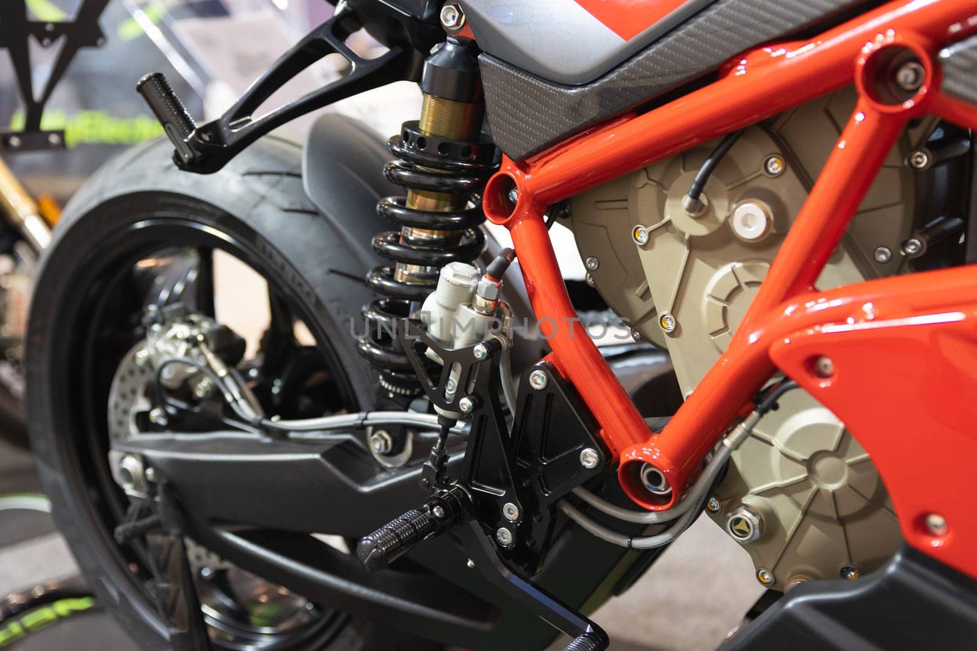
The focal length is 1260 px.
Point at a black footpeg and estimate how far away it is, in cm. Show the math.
Pixel: (411, 529)
Opposite edges: (361, 561), (466, 496)
Apparent span = sqrt((466 - 361)**2 + (561 - 496)**2) = 123 px
Real span ~ 10.1 cm
Distance = focal length * real span / apparent span = 1260 * 10.1 / 123 = 103.5 cm
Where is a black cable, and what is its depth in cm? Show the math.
Pixel: (708, 172)
Opposite edges: (686, 211), (740, 129)
Apparent span = sqrt((740 - 686)**2 + (211 - 129)**2) = 98 px
Real span ~ 7.2 cm
Distance = focal length * real span / apparent span = 1260 * 7.2 / 98 = 92.6 cm
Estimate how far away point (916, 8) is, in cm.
80.7
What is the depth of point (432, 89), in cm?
104.9
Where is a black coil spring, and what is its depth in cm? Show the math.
Pixel: (429, 253)
Opposite edges: (382, 384), (449, 140)
Apparent span = sqrt((449 - 382)**2 + (384 - 140)**2) = 253 px
Real span ~ 22.0 cm
Distance = focal length * real span / apparent span = 1260 * 22.0 / 253 = 109.6 cm
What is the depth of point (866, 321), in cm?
82.4
